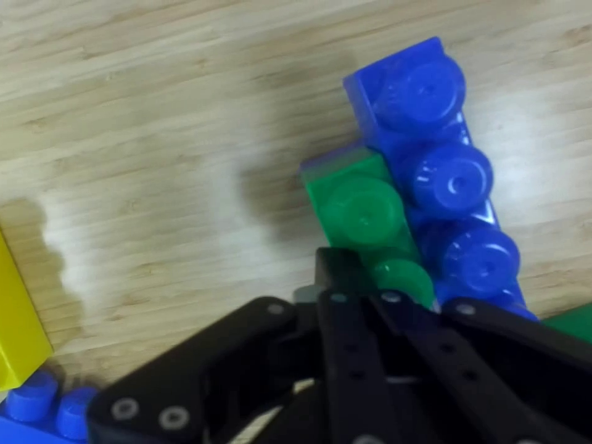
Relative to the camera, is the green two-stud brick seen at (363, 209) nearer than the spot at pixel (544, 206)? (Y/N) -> Y.
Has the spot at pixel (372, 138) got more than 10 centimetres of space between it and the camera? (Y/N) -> Y.
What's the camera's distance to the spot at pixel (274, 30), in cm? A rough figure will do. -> 23 centimetres.
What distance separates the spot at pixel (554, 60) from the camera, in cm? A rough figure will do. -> 24 centimetres.
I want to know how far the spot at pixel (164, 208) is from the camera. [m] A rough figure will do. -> 0.25 metres.
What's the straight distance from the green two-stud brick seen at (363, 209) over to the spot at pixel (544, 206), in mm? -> 143 millimetres.
